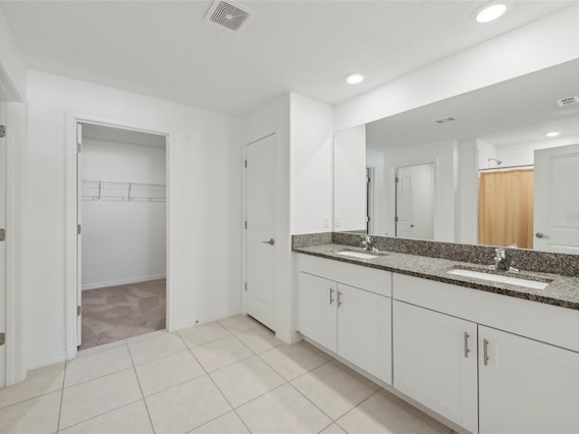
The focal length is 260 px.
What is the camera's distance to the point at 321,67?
82.1 inches

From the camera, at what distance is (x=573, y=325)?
1133mm

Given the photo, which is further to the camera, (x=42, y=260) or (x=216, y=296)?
(x=216, y=296)

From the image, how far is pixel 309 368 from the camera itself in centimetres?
212

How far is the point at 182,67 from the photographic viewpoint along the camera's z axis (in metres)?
2.04

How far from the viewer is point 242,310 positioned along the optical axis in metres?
3.19

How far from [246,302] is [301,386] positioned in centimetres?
142

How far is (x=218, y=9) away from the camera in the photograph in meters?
1.45

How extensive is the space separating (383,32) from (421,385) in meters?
2.20

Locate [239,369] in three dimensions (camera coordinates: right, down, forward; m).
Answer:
(-0.41, 1.23, 2.07)

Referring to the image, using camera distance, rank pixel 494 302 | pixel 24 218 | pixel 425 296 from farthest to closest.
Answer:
pixel 24 218
pixel 425 296
pixel 494 302

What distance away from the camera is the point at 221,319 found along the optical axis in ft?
9.85

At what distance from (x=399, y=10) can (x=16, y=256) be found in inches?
119

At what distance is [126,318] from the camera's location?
2962 millimetres

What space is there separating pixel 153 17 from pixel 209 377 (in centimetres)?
247

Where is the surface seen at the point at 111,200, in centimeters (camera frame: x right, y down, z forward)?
(-298, -28, 417)

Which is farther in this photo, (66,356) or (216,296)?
(216,296)

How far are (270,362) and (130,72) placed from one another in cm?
270

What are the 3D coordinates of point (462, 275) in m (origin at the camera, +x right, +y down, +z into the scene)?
(0.99, 0.34, 1.55)

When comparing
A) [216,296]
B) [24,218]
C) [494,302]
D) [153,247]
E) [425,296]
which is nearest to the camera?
[494,302]

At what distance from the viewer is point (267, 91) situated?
2.48 meters

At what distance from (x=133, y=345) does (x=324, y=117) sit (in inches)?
116

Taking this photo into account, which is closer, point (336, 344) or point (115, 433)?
point (115, 433)
